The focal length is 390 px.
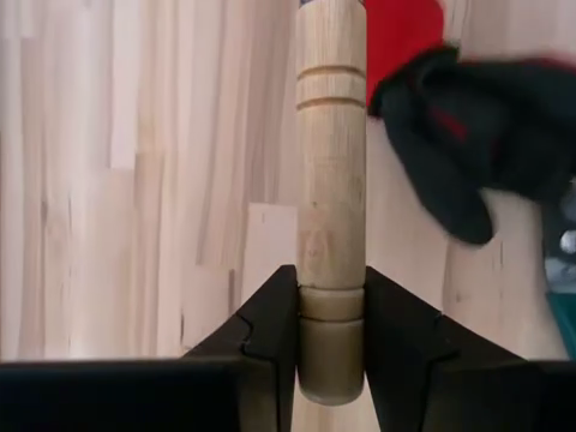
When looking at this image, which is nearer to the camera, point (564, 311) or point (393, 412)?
point (393, 412)

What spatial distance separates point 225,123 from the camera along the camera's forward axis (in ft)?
0.92

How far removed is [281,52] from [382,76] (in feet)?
0.32

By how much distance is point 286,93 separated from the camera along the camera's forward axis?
0.876 feet

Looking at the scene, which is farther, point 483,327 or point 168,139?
point 168,139

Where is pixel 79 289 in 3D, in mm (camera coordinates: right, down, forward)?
(-174, 62, 324)

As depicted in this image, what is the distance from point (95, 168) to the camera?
314 millimetres

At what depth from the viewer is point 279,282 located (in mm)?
92

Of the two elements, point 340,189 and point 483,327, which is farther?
point 483,327

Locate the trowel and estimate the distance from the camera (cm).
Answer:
(333,180), 9.1 cm

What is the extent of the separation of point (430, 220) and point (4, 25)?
38.2 centimetres

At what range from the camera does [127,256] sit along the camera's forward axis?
309 millimetres

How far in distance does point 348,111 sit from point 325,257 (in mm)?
35

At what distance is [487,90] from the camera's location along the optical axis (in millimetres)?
181

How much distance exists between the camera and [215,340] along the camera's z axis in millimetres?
66

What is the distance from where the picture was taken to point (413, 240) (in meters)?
0.25

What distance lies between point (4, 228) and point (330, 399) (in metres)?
0.36

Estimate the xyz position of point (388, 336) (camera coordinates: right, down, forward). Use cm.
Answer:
(1.9, 2.3, 7.3)
